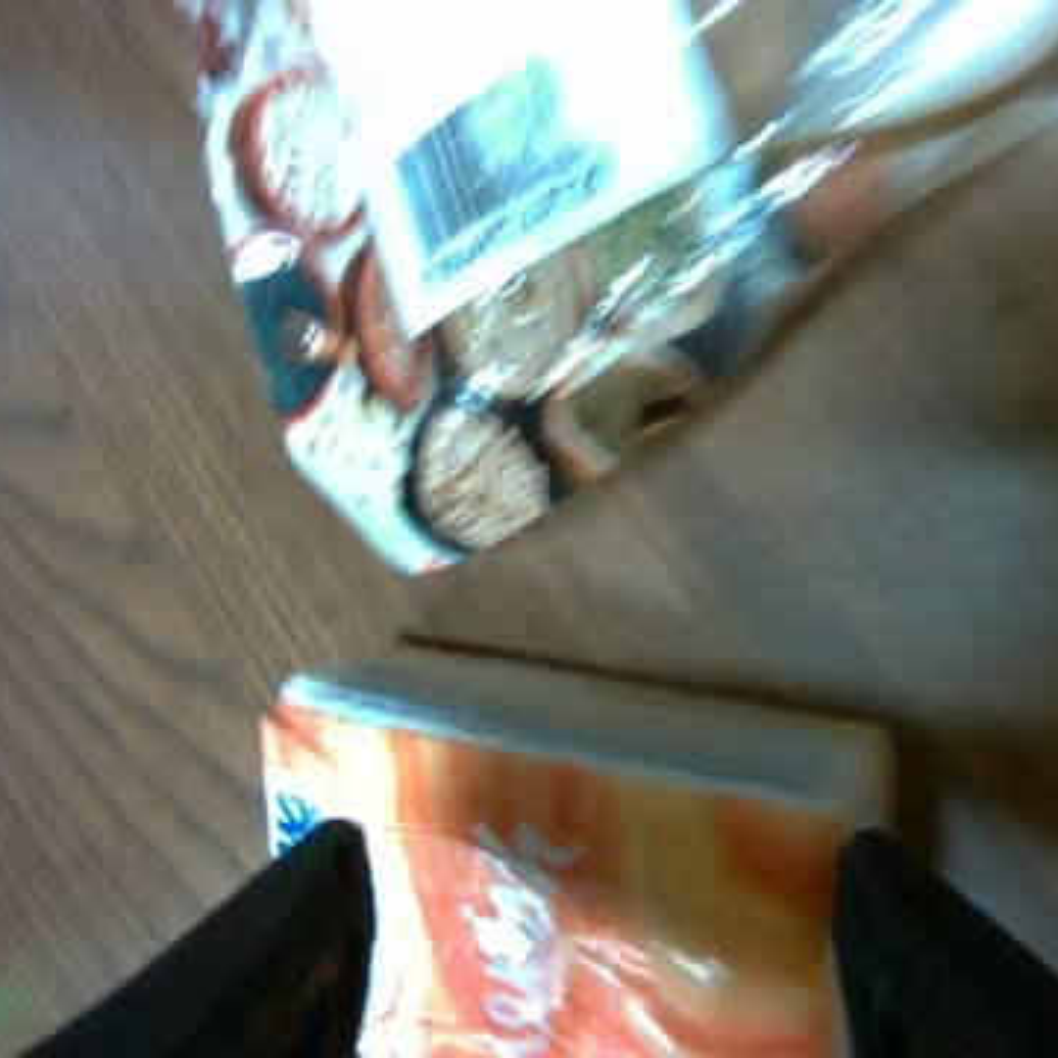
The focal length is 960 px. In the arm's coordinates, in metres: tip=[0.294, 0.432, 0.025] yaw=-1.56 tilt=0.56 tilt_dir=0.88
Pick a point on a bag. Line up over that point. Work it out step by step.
Bag: at (533, 177)
Spot straight below the gripper: (634, 853)
Offset right in the picture ≈ -0.008 m
Offset up in the picture ≈ 0.069 m
Picture right, in the arm's axes = (cos(yaw), sin(yaw)) = (cos(-1.56), sin(-1.56)) = (0.011, -1.000)
Picture up, in the arm's axes = (-sin(yaw), cos(yaw)) = (1.000, 0.011)
Move = offset right × picture right + offset up × picture up = -0.008 × (0.011, -1.000) + 0.069 × (1.000, 0.011) = (0.069, 0.009) m
Goal = tip + move = (0.294, 0.432) + (0.069, 0.009) = (0.363, 0.441) m
Distance to move = √(0.069² + 0.009²) = 0.070 m
Lined up already (within 0.02 m)? 0.070 ≥ 0.02, so no
